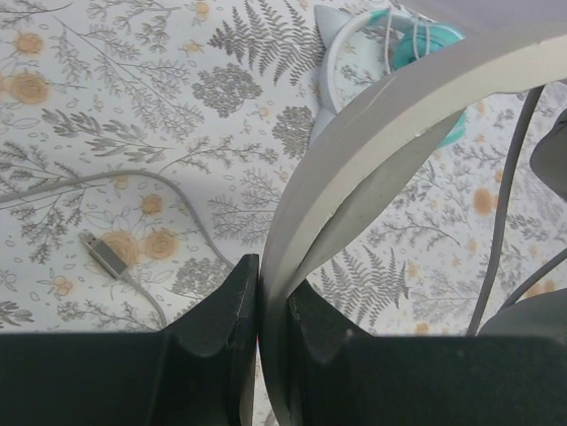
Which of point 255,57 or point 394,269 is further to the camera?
point 394,269

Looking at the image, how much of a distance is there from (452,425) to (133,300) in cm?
37.7

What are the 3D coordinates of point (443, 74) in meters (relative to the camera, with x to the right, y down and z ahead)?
(0.037, -0.032, 0.092)

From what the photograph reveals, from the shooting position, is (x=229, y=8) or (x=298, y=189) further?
(x=229, y=8)

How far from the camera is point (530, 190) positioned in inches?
24.78

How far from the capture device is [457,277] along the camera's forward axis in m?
0.552

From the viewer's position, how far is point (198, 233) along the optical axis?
0.397 meters

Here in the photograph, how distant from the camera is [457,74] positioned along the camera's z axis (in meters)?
0.089

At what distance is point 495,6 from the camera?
1.818 ft

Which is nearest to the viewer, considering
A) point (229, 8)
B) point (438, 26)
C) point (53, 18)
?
point (53, 18)

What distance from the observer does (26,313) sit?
0.329 m

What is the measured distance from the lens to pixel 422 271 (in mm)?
525

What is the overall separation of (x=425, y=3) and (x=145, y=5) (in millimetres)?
381

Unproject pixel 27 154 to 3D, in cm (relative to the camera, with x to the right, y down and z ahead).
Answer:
(-22.1, -5.0, 33.5)

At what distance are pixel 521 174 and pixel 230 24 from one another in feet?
1.614

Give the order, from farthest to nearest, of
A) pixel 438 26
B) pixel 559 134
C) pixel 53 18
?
1. pixel 438 26
2. pixel 53 18
3. pixel 559 134

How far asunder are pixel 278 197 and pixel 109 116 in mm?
188

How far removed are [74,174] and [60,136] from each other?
0.036m

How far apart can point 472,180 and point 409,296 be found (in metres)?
0.198

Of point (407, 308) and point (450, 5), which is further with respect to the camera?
point (450, 5)

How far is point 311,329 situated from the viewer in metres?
0.081

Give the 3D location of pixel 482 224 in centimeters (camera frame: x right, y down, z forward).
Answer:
(28.8, 1.7, 57.9)

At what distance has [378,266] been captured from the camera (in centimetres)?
49.4
